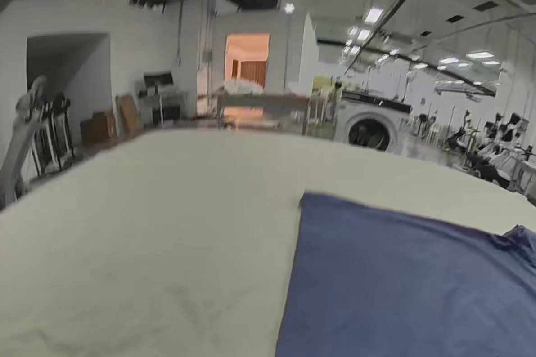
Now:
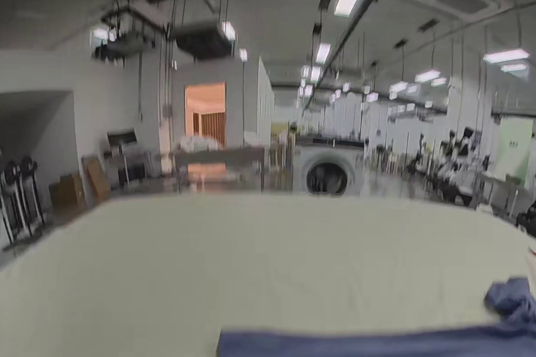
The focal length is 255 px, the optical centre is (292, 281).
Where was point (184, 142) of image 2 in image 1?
[227, 85]
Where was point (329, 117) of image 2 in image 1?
[373, 78]
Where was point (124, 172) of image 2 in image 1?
[159, 111]
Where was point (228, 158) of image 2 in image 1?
[269, 104]
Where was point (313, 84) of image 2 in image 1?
[359, 45]
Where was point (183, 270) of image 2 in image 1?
[244, 188]
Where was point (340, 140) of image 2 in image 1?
[387, 101]
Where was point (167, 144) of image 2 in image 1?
[204, 87]
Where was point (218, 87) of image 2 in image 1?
[262, 37]
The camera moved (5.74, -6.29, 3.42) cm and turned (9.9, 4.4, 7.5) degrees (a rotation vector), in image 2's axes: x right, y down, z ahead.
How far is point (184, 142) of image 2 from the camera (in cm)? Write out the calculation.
In image 1: (227, 85)
Lens distortion: too large to triangulate
Estimated depth ≈ 178.8 cm
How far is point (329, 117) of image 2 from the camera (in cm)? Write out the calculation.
In image 1: (373, 78)
Lens distortion: too large to triangulate
Estimated depth ≈ 675.5 cm
